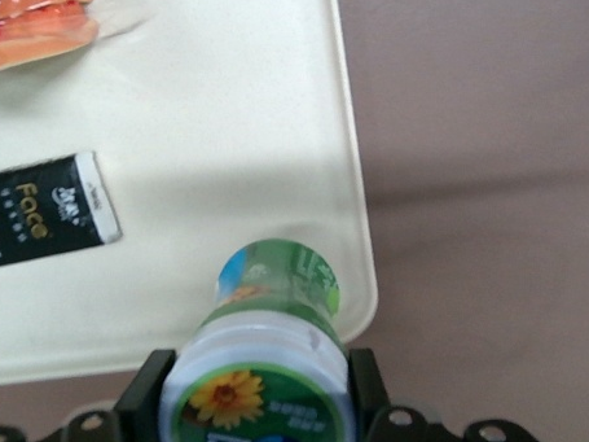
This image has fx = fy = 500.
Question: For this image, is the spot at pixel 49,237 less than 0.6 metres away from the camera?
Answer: Yes

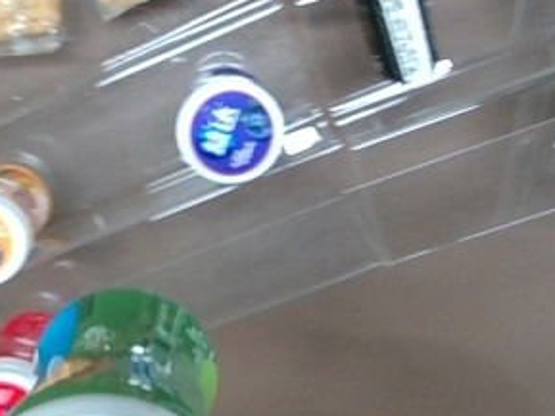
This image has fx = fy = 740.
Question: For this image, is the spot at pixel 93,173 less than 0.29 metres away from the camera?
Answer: No

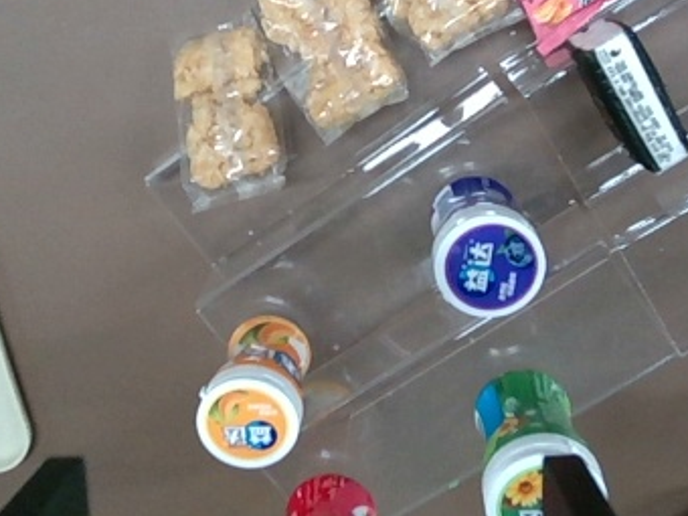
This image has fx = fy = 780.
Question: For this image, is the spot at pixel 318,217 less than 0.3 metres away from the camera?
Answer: No

